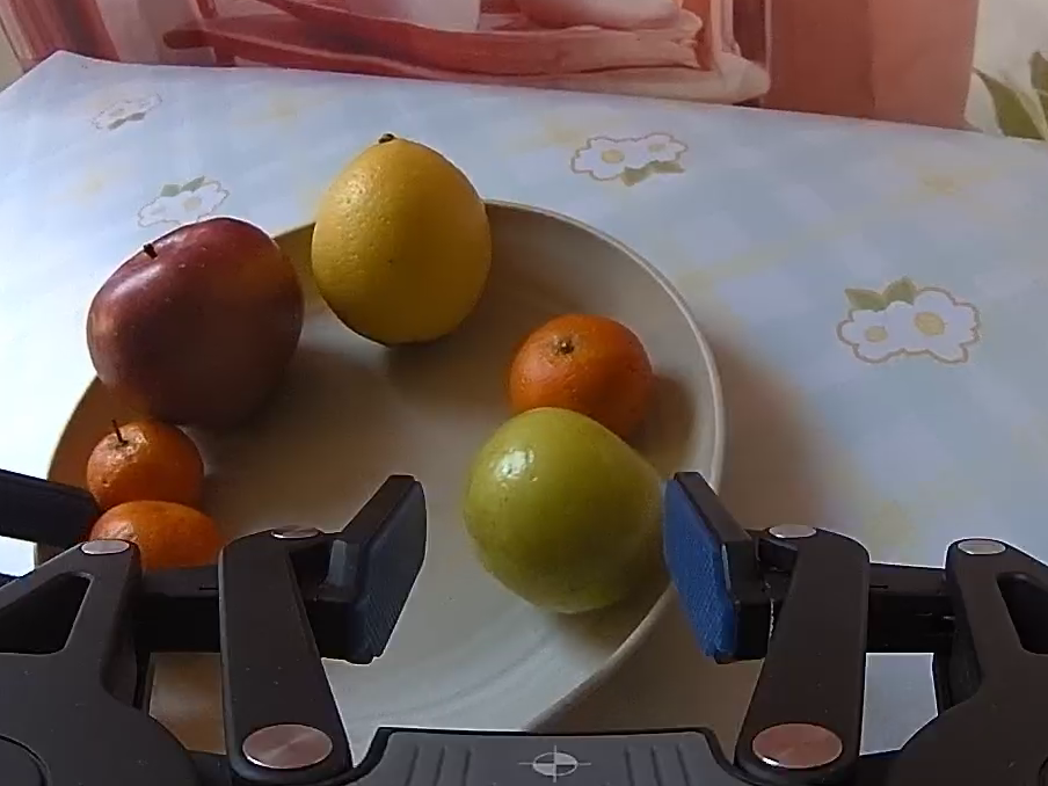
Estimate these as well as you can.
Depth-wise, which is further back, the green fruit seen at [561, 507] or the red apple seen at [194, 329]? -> The red apple.
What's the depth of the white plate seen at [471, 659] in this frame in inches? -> 8 inches.
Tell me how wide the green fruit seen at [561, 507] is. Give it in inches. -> 2 inches.
